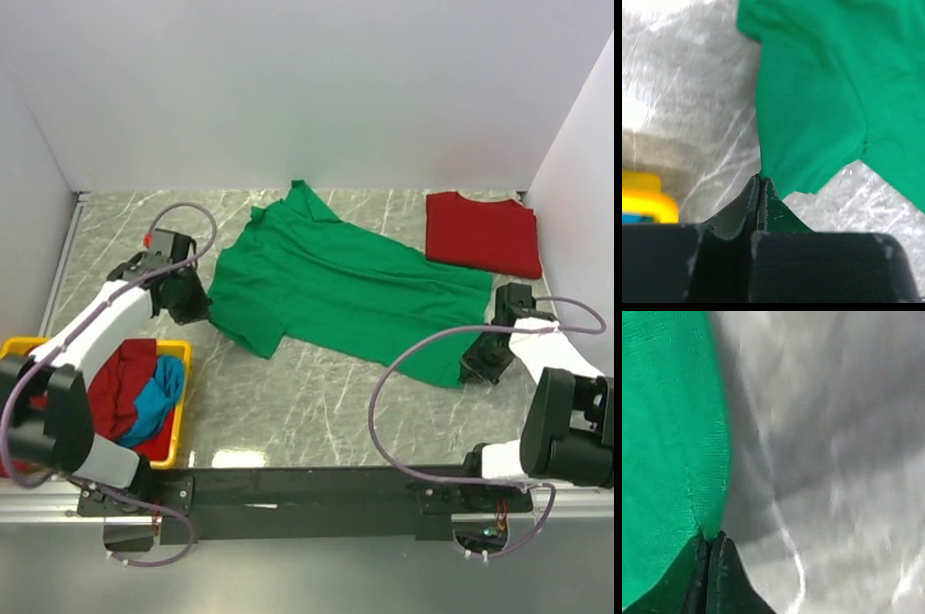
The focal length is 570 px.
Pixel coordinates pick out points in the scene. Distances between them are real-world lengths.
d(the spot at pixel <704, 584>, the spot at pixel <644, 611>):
0.7 in
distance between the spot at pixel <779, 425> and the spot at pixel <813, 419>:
0.3 in
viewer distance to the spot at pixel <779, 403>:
5.2 in
